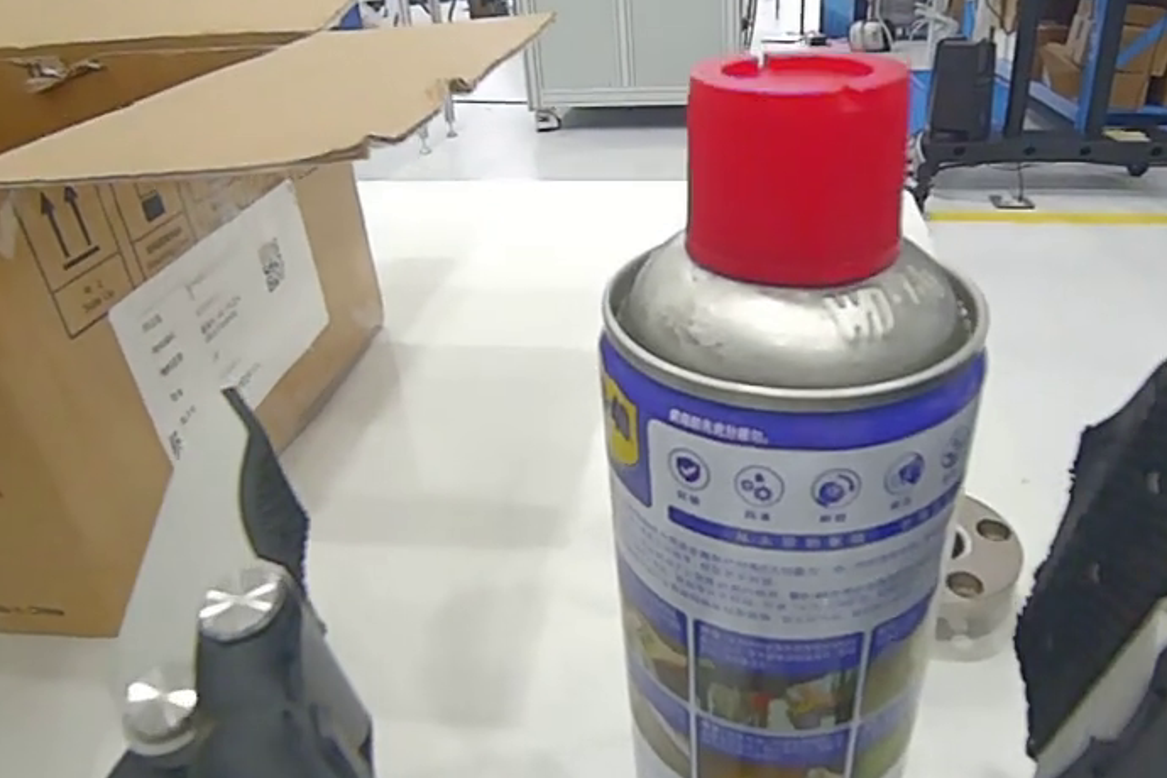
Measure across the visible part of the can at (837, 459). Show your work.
True span ≈ 5.8 cm
Edge pixels: (609, 479), (971, 448)
Span in the image = √((971 − 609)² + (479 − 448)²) = 363 px
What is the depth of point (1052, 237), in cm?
230.9
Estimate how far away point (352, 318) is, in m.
0.425
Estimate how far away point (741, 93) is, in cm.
10.8
